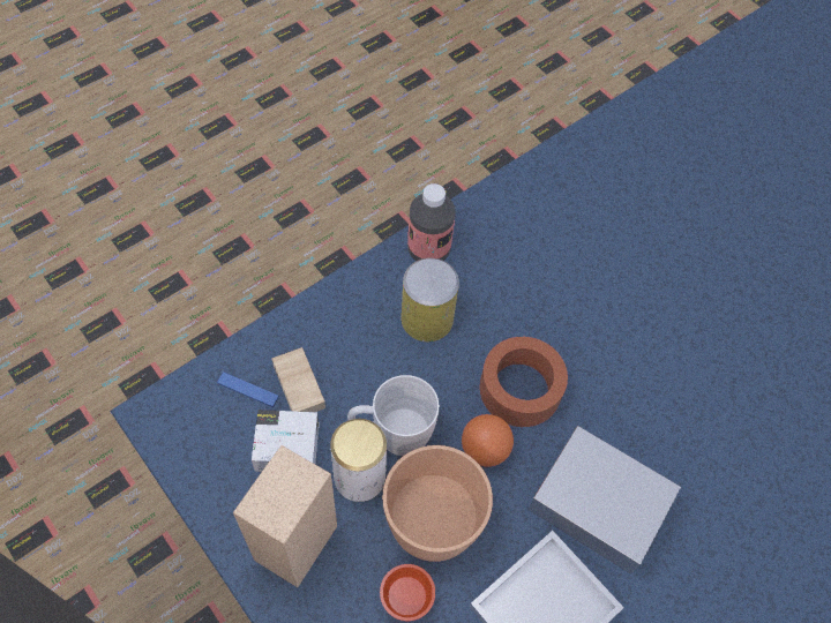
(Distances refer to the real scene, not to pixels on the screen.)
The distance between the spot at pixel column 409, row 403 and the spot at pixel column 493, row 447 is 136 millimetres.
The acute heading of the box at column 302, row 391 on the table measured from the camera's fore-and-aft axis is 28 degrees.
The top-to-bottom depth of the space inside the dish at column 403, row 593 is 21 millimetres.
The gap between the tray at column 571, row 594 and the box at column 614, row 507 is 13 millimetres.
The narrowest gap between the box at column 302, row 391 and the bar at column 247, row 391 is 8 millimetres.
